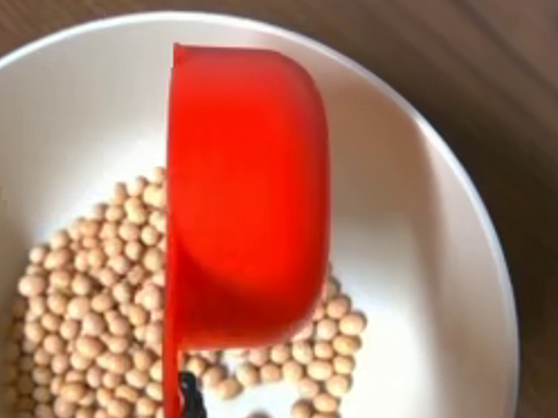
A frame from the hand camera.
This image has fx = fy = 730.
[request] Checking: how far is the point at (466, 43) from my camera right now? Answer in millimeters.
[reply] The depth is 309mm.
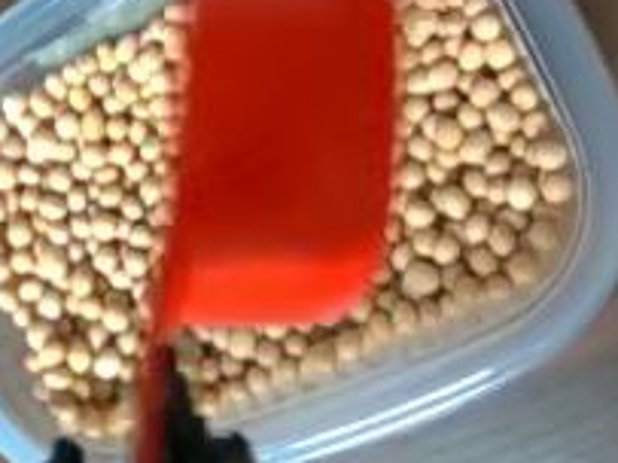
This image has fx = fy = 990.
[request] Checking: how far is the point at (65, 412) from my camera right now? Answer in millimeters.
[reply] The depth is 239mm.
